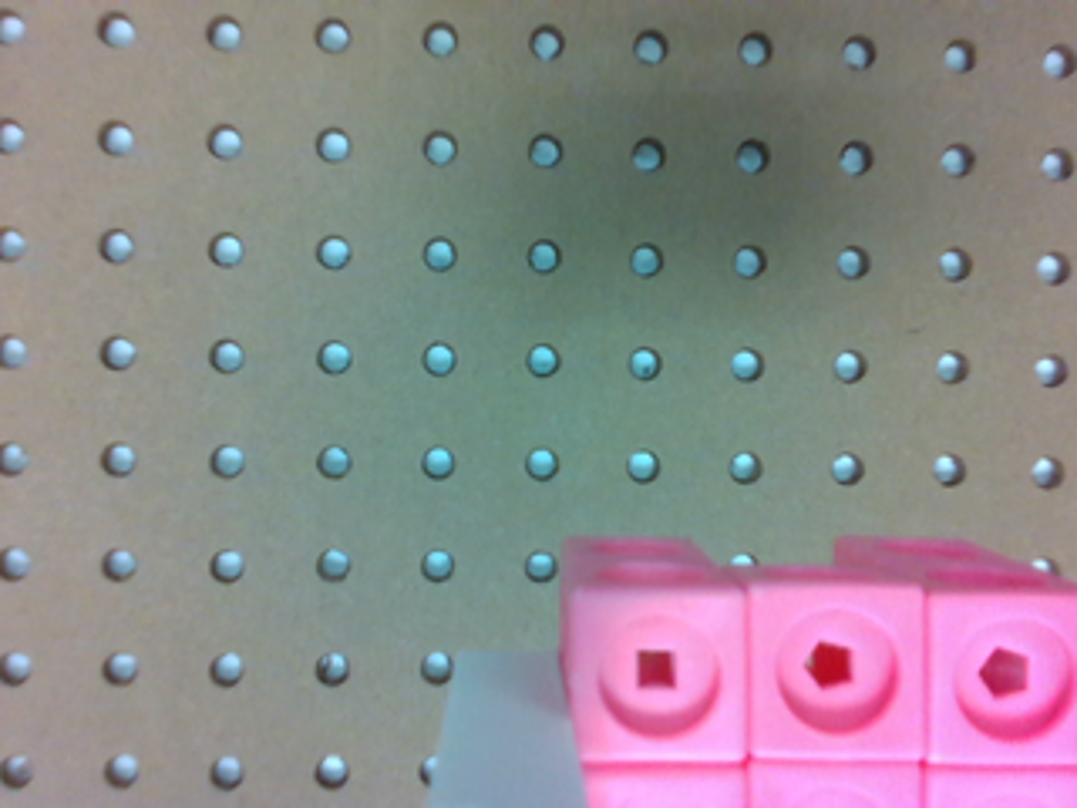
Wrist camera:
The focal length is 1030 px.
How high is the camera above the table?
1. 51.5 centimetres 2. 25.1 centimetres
2
